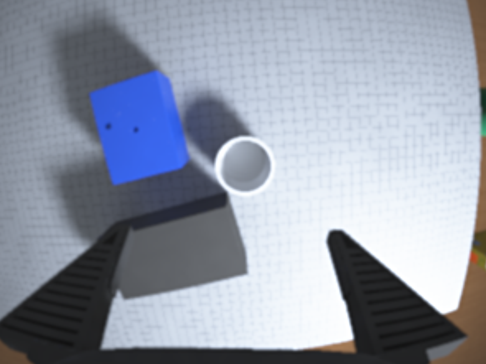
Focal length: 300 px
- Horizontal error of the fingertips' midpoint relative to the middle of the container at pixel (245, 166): 0.6 in
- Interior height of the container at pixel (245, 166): 1.3 in
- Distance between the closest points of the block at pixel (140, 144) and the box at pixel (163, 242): 1.8 in
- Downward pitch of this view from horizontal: 78°
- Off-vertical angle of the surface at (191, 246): 90°
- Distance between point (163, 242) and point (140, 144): 3.8 in
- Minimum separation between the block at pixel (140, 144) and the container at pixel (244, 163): 1.2 in
